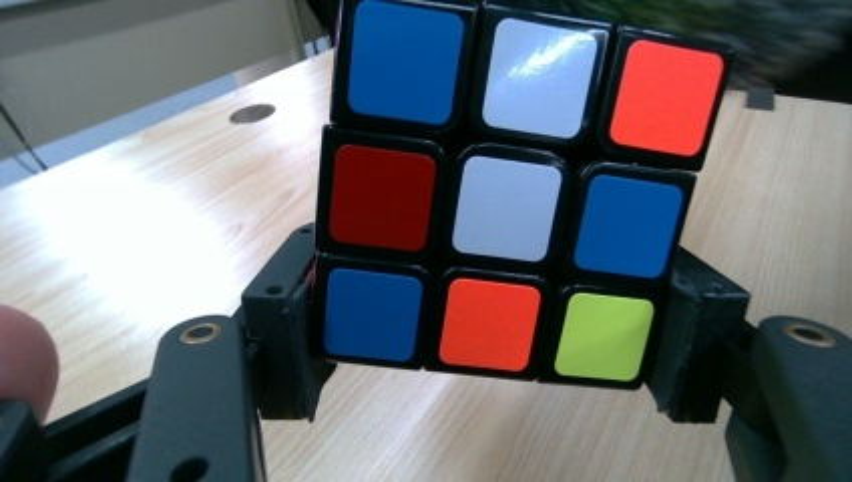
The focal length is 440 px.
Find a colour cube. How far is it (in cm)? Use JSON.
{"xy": [515, 135], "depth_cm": 7.3}
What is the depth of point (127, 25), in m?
1.333
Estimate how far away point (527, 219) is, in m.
0.076
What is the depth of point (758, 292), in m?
0.226
